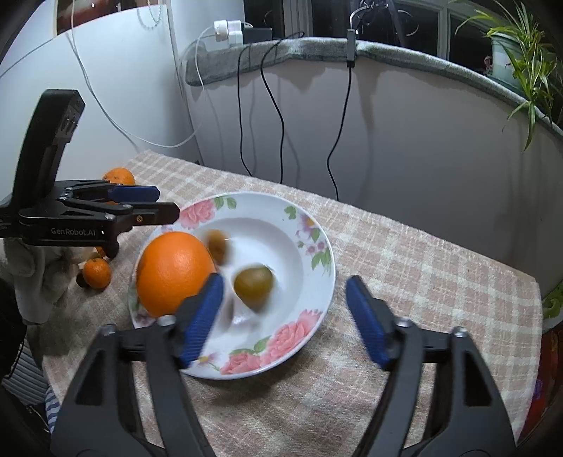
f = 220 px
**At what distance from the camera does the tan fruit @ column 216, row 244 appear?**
Estimated at 18 cm.

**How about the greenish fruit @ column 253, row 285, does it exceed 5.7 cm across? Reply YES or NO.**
NO

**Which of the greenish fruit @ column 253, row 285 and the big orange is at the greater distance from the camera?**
The greenish fruit.

